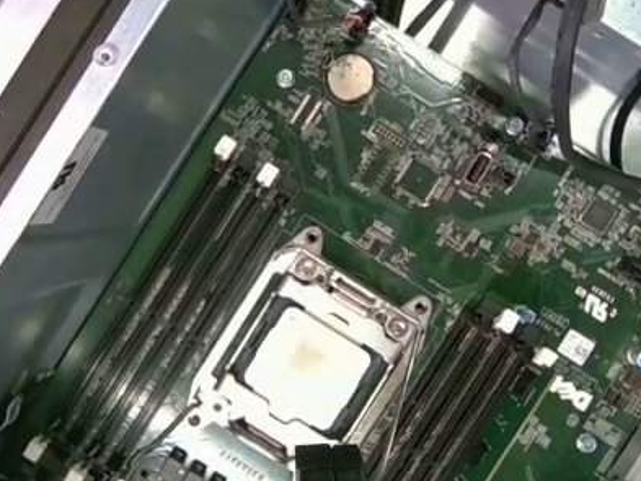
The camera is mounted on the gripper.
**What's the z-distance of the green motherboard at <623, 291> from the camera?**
28.6 cm

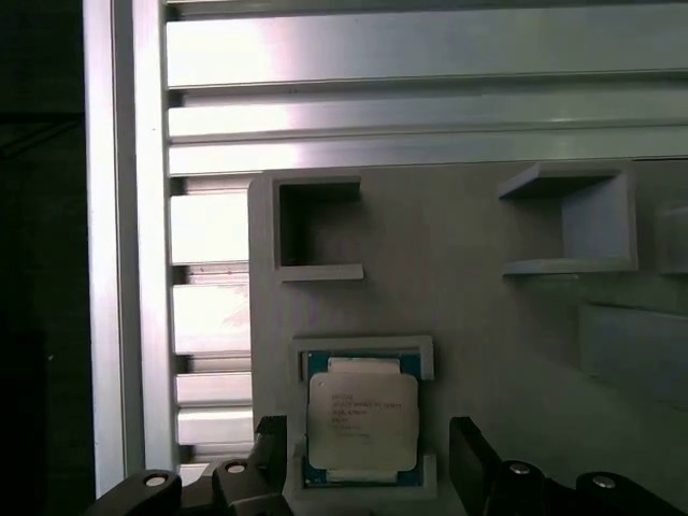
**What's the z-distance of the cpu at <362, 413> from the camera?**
16.6 cm

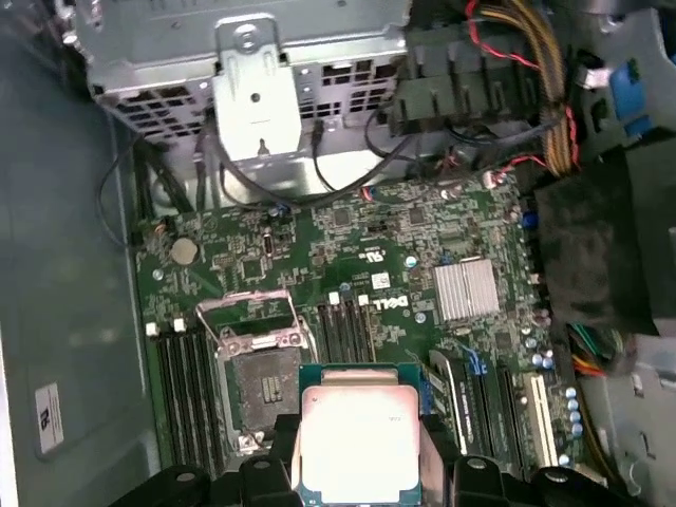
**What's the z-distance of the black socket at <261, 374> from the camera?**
31.7 cm

